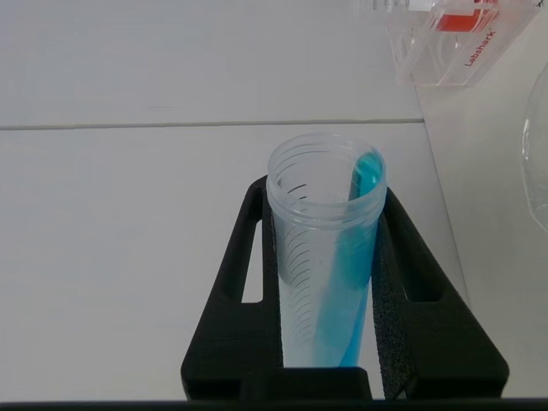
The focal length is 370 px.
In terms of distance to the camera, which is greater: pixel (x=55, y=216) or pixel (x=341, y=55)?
Pixel (x=341, y=55)
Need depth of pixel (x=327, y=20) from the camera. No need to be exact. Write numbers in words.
Forty-five centimetres
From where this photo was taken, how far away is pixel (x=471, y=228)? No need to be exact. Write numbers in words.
Thirty-seven centimetres
